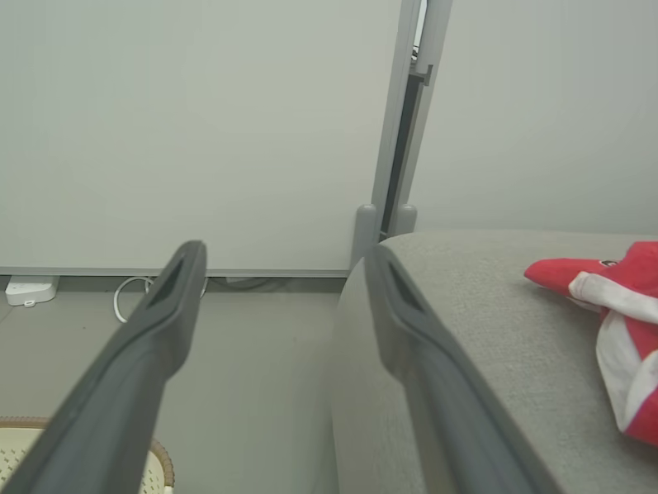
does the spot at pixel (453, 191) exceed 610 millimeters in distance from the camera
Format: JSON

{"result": true}

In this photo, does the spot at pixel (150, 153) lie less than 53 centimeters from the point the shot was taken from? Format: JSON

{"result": false}

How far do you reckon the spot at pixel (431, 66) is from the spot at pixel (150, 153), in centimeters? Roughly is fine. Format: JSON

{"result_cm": 51}

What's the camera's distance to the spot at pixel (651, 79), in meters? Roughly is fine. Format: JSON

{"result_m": 0.72}

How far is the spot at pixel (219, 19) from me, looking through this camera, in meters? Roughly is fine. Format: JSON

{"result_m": 0.60}

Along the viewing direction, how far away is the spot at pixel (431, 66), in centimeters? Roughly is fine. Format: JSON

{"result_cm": 68}

